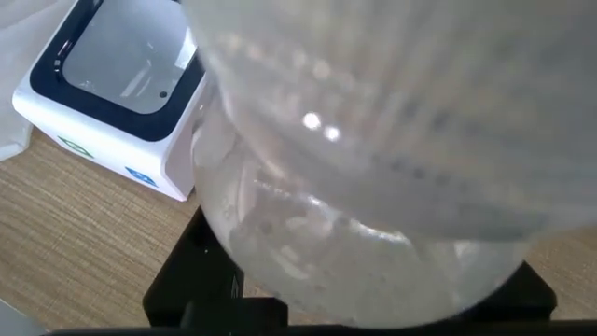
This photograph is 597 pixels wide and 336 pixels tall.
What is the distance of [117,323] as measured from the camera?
0.596ft

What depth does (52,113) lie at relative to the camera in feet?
0.513

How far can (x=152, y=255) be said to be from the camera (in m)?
0.191

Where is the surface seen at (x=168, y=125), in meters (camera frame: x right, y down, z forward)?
(-0.065, -0.021, 0.151)

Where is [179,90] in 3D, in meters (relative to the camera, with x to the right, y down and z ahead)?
(-0.061, -0.040, 0.157)

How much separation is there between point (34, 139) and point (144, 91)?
0.116 m

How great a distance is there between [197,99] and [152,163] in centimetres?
3.9

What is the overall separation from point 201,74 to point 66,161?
0.420 feet

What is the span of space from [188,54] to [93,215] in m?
0.124

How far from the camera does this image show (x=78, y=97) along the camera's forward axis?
0.157m

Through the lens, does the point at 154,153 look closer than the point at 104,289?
Yes

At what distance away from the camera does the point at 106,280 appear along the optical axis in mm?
186

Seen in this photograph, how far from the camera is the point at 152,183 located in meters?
0.181

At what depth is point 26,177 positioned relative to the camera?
0.204 metres

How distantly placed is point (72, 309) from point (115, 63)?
0.482 feet

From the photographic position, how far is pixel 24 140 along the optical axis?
0.202 meters

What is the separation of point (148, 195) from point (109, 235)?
0.034 meters

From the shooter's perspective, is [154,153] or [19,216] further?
[19,216]

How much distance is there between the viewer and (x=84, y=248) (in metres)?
0.192

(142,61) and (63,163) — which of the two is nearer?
(142,61)

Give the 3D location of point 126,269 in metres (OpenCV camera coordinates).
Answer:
(-0.107, 0.064, 0.188)
